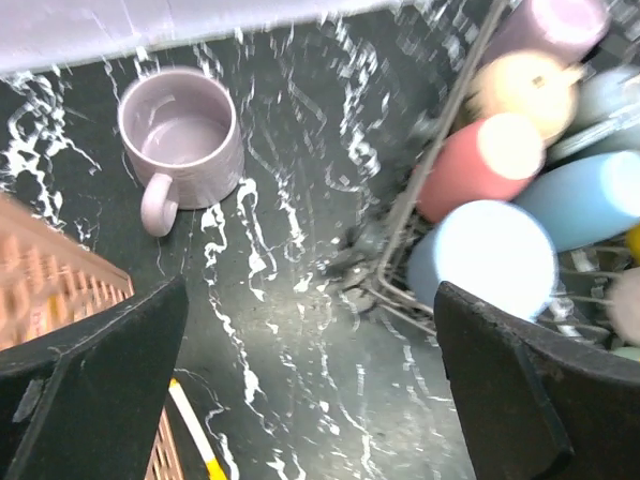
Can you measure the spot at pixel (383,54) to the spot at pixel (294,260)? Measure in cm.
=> 27 centimeters
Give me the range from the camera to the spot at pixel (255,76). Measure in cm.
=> 45 centimeters
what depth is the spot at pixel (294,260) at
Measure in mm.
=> 405 millimeters
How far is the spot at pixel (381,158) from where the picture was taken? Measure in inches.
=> 18 inches
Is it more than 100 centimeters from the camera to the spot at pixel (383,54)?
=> No
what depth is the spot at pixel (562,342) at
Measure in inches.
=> 4 inches
